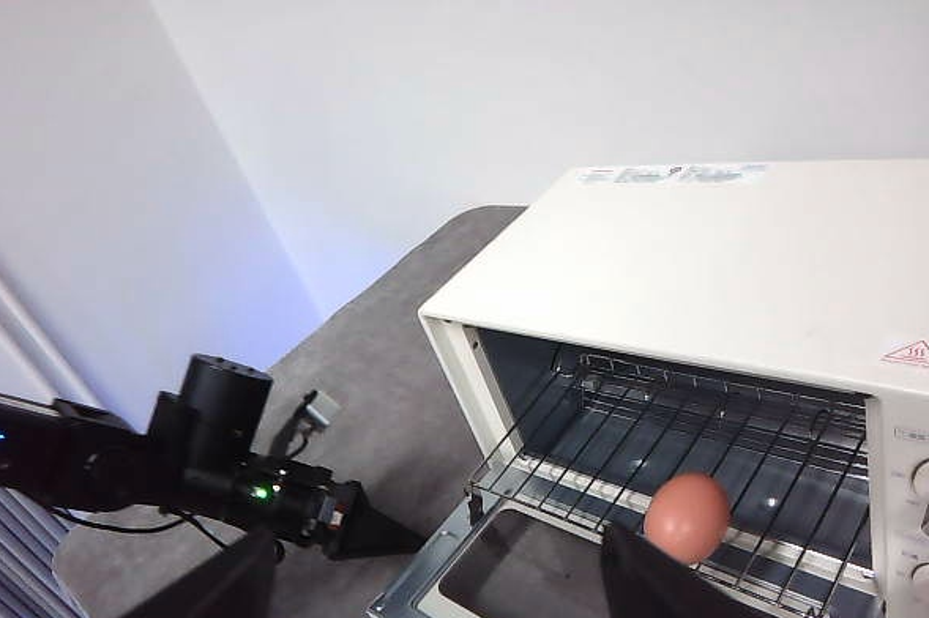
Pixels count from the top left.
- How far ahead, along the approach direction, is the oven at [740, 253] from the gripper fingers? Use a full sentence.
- To be level with the oven at [740, 253], the gripper must still advance 30.5 cm.
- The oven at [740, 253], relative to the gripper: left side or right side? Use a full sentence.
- To line up with the oven at [740, 253], the gripper must shift right.
